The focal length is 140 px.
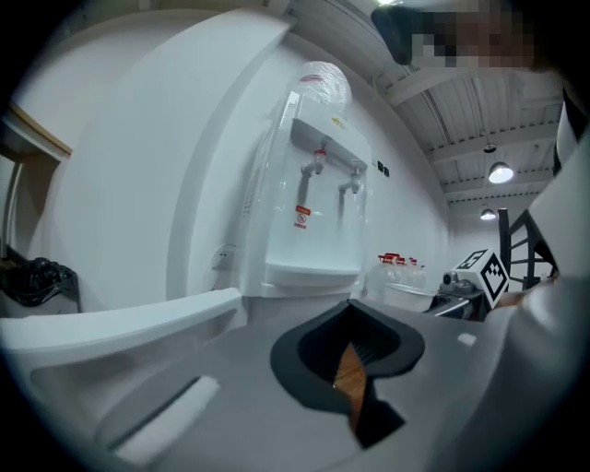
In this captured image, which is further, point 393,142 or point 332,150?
point 393,142

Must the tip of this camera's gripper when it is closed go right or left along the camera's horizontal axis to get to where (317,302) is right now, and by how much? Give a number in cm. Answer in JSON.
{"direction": "right", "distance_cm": 3.9}

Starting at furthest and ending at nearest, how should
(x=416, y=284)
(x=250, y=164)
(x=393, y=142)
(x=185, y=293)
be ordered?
(x=393, y=142) > (x=416, y=284) > (x=250, y=164) > (x=185, y=293)

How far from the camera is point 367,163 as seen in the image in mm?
358

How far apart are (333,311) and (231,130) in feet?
2.62

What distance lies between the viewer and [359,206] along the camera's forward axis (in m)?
0.36

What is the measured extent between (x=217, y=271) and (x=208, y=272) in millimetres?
35

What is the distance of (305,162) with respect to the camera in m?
0.29

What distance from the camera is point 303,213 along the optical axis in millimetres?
288

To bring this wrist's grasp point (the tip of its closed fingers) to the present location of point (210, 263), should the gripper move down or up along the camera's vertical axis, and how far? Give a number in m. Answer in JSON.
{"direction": "down", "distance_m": 0.066}

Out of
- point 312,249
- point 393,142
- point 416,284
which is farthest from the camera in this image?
point 393,142

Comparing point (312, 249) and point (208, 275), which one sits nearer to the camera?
point (312, 249)

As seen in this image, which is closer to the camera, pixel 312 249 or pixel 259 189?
pixel 259 189

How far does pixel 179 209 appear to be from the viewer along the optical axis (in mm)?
323

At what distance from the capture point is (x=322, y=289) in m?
0.26

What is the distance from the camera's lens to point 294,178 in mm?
277

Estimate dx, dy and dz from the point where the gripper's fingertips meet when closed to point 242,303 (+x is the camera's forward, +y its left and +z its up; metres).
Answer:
(0.092, 0.097, -0.060)

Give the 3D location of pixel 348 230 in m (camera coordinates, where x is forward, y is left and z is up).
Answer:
(0.349, -0.129, 0.010)

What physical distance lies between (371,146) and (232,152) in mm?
1251

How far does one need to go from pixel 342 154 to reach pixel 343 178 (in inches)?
2.52

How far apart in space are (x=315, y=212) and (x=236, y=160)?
0.50 metres

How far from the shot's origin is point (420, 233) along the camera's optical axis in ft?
5.51

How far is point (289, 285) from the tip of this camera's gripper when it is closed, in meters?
0.12

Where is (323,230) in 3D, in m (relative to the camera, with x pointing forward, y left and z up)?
(0.312, -0.057, 0.009)

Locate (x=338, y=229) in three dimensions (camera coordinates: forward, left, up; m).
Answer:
(0.335, -0.100, 0.012)

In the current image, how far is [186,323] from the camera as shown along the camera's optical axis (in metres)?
0.11

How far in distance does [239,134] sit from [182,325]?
2.498 feet
